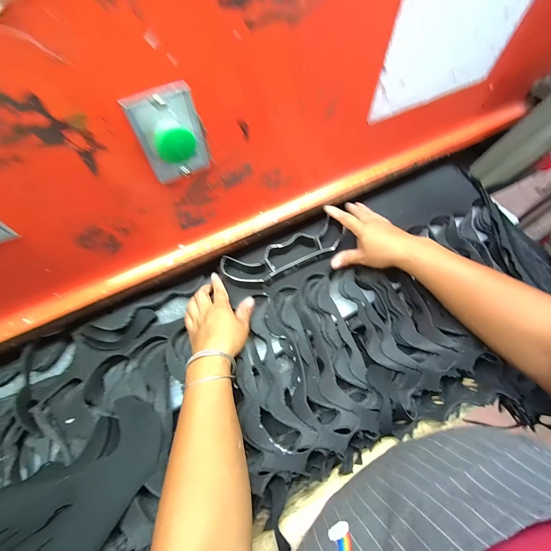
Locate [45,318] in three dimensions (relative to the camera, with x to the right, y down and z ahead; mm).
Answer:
(-314, 59, 372)

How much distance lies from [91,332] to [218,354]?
0.23 m

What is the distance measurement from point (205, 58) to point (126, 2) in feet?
0.22

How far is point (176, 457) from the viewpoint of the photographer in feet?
0.93

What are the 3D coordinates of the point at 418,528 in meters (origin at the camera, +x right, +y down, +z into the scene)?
(0.089, 0.157, 0.169)

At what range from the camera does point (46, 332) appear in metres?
0.40

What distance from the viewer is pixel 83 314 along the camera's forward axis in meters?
0.40

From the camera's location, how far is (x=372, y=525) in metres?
0.20

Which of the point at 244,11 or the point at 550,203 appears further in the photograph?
the point at 550,203

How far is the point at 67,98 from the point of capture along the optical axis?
0.21 metres

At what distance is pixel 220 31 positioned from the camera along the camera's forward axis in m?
0.23

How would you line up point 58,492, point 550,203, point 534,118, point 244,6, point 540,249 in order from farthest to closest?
1. point 550,203
2. point 534,118
3. point 540,249
4. point 58,492
5. point 244,6

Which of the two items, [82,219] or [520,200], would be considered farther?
[520,200]

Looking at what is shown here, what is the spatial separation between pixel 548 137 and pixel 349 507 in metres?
0.82

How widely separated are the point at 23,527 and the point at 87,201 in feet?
1.25

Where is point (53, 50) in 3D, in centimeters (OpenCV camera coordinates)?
(-15.3, -15.5, 18.8)

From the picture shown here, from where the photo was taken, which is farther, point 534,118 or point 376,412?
point 534,118

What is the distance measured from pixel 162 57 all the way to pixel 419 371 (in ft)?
1.48

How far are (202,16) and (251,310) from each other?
34.5 cm

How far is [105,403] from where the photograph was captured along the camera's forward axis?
0.39 meters

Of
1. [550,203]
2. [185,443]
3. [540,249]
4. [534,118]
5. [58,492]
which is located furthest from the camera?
[550,203]

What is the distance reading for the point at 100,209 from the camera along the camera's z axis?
0.31 meters

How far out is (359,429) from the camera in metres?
0.34
